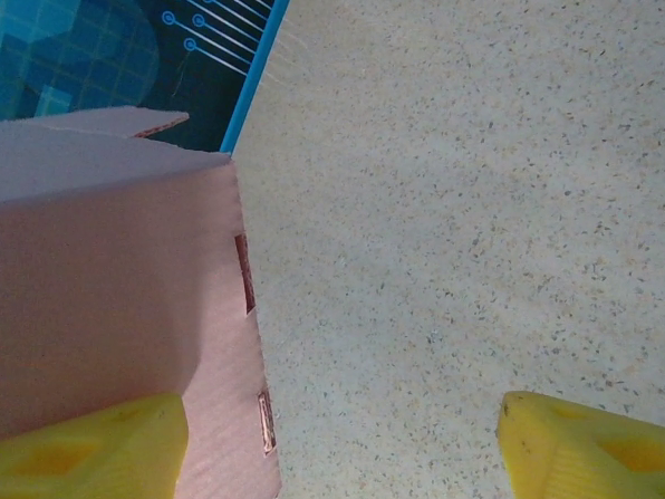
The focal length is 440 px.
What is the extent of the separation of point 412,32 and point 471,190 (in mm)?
183

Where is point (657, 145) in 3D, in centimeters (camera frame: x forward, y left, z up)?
(22.0, -16.6, 5.3)

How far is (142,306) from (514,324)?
22.5cm

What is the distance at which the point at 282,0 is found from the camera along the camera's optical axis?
0.662 m

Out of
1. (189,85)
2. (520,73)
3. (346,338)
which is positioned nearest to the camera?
(520,73)

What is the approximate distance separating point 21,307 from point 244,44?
70.7 cm

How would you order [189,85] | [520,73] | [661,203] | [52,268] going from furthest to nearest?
[189,85], [520,73], [661,203], [52,268]

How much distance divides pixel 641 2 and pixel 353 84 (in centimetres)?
25.8

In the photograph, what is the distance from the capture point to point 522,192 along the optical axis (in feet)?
0.892

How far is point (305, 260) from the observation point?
43.7cm

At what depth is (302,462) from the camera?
1.200 feet

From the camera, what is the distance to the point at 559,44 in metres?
0.277

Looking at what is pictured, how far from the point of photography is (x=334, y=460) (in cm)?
33.8

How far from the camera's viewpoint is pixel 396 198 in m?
0.358

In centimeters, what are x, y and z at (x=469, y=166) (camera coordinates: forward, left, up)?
(30.9, -9.7, 5.9)

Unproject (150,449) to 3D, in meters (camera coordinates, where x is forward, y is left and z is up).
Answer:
(0.077, 0.033, -0.036)

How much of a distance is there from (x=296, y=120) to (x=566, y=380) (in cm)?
40.8

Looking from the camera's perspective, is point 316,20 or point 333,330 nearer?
point 333,330

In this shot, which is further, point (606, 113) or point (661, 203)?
point (606, 113)

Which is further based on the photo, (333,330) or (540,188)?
(333,330)

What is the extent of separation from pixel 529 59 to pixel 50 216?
309 millimetres

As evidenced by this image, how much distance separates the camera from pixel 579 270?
0.234m

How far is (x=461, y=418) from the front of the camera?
266 millimetres
